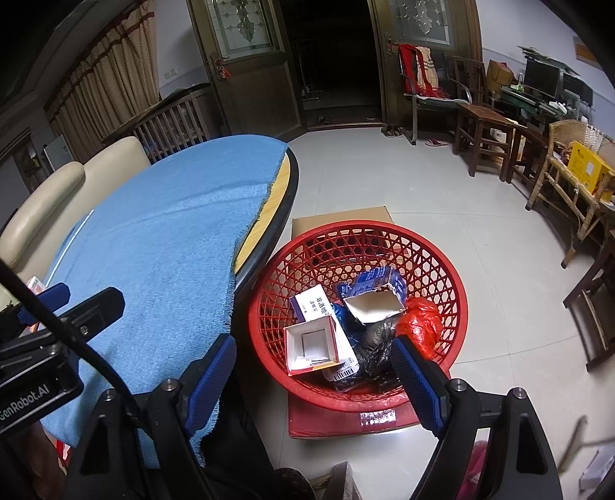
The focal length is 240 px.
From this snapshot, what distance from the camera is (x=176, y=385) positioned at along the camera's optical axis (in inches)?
2.75

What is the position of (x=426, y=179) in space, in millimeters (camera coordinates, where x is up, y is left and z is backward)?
(601, -757, -1344)

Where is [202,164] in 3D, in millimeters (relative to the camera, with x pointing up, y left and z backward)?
(254, 259, -482)

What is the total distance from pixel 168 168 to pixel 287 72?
194.5cm

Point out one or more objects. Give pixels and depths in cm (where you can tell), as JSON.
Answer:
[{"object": "open white box", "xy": [311, 344], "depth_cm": 21.8}, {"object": "blue carton", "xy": [379, 292], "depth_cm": 26.3}, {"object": "table", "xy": [286, 196], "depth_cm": 30.1}, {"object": "cardboard box", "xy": [342, 219]}, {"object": "red basket", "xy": [384, 239], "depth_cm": 31.0}, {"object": "red bag", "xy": [421, 323], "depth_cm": 22.6}]

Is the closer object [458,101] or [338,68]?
[458,101]

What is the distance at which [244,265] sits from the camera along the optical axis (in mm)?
231

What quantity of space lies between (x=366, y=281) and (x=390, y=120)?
2.420 m

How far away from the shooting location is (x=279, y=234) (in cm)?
27.1

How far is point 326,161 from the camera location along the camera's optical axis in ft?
5.487

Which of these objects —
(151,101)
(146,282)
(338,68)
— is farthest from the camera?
(338,68)

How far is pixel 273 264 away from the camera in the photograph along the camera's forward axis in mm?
283

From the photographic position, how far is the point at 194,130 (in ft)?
5.468

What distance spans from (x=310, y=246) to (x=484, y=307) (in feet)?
2.634

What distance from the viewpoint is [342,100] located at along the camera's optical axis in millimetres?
2794

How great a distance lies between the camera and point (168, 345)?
18.5 cm

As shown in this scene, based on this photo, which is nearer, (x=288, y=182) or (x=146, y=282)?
(x=146, y=282)

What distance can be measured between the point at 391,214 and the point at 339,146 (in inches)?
41.98
